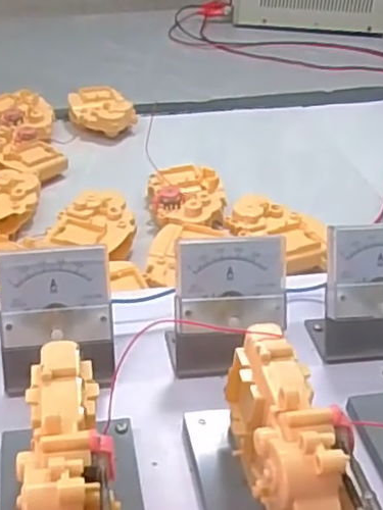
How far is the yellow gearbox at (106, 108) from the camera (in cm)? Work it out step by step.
Endpoints: (67, 98), (137, 120)
Real size ≈ 9.0 cm
Size in pixels = sqrt((137 - 67)^2 + (120 - 98)^2) = 73 px
Focal length ≈ 640 px
Distance from the camera = focal length * real size / size in pixels = 640 * 9.0 / 73 = 78.9 cm
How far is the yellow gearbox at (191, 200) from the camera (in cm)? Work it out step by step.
Endpoints: (147, 195), (225, 196)
Real size ≈ 7.7 cm
Size in pixels = sqrt((225 - 147)^2 + (196 - 195)^2) = 78 px
Distance from the camera = focal length * real size / size in pixels = 640 * 7.7 / 78 = 63.2 cm
